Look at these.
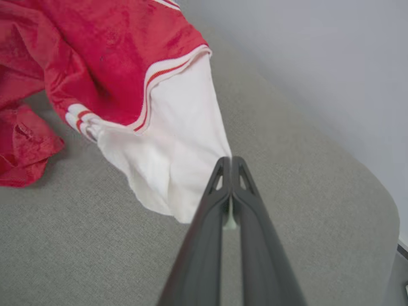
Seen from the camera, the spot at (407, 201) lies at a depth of 0.51 meters.
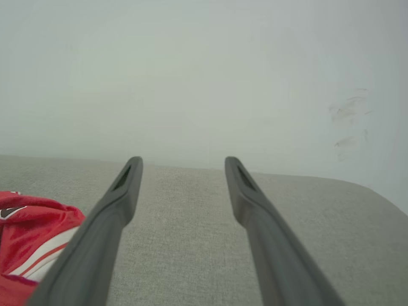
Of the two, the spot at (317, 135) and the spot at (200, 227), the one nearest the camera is the spot at (200, 227).
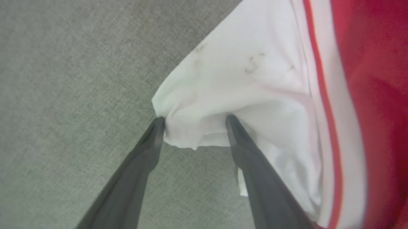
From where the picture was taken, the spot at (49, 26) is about 0.09 meters away.
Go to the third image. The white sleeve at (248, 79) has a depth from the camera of 0.10 meters.
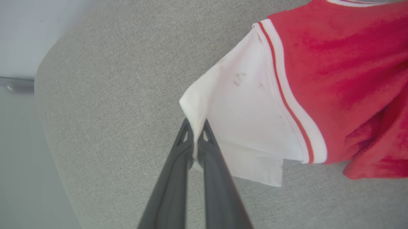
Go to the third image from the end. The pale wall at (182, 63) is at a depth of 0.53 meters.
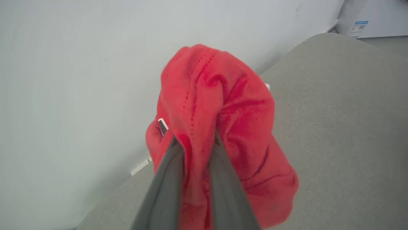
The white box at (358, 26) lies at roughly 0.84 meters from the camera.
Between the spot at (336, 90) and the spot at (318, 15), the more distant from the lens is the spot at (318, 15).
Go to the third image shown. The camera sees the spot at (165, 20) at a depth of 0.09 meters.
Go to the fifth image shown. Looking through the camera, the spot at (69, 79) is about 0.33 meters away.
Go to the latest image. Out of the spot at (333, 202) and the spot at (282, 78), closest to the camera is the spot at (333, 202).
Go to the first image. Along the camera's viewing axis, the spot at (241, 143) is 0.31 meters out.
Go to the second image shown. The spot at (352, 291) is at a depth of 0.23 meters.
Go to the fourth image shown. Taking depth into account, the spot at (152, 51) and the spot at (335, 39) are 0.21 meters apart.
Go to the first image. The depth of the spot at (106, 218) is 0.25 meters.
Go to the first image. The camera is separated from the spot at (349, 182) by 0.34 meters.
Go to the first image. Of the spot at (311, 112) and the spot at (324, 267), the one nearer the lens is the spot at (324, 267).
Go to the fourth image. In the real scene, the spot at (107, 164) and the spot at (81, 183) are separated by 0.07 meters, point to point.
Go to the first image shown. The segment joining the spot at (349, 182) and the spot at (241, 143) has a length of 0.22 meters.
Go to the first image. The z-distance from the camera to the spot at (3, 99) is 0.24 meters.
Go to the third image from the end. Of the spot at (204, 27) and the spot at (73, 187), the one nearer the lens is the spot at (204, 27).
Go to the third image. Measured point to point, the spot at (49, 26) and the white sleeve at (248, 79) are 0.13 meters apart.
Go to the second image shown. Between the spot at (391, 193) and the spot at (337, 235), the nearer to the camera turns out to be the spot at (337, 235).
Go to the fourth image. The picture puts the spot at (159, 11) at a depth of 0.21 meters.
